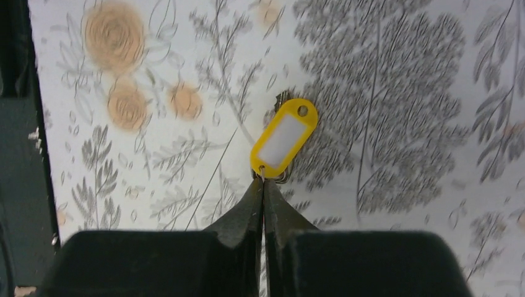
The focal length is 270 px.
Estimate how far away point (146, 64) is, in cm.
15.6
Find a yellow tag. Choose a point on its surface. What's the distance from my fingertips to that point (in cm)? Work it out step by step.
Where the fingertips would meet: pixel (263, 184), depth ≈ 14.9 cm
Yellow tag: pixel (286, 133), depth ≈ 14.6 cm
Forward = object depth - fingertip depth = 14.6 - 14.9 = -0.3 cm
Right of the fingertips ≈ 1.3 cm
Down from the fingertips ≈ -2.8 cm
Distance = √(forward² + right² + down²) = √((-0.3)² + 1.3² + (-2.8)²) = 3.1 cm
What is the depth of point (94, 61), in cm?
16.1
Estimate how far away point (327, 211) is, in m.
0.161
